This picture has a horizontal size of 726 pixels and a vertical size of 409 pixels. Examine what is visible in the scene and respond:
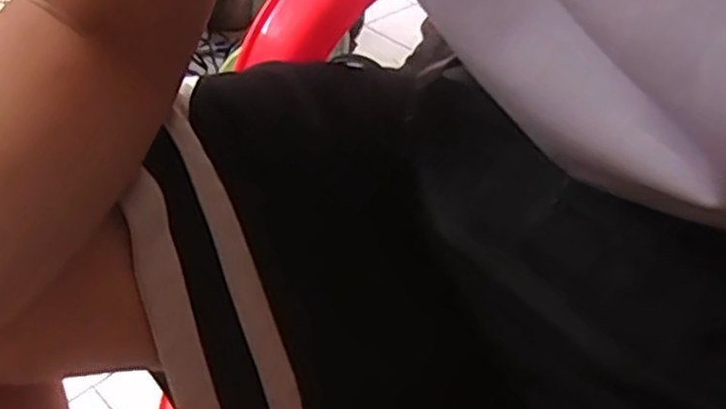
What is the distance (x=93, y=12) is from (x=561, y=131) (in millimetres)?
175

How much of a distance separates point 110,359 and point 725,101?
0.269m

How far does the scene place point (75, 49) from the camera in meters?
0.275

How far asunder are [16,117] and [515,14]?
177 mm

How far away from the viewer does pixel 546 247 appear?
0.318 metres

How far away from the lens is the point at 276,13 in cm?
45.7

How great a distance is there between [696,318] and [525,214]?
0.221 feet

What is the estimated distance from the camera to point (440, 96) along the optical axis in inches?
13.21

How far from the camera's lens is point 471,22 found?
0.238 metres

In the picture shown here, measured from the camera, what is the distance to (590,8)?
20.0 centimetres

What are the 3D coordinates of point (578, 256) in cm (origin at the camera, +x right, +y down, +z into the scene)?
(7.9, 1.8, 31.5)

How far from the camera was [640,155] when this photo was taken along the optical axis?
9.06 inches

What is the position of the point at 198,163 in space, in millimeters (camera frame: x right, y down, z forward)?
(-77, -19, 340)

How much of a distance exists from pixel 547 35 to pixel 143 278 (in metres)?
0.193

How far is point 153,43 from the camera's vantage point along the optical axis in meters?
0.299

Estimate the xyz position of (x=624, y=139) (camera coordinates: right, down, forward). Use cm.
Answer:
(7.2, -2.0, 23.1)

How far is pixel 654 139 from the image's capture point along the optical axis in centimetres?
22.5
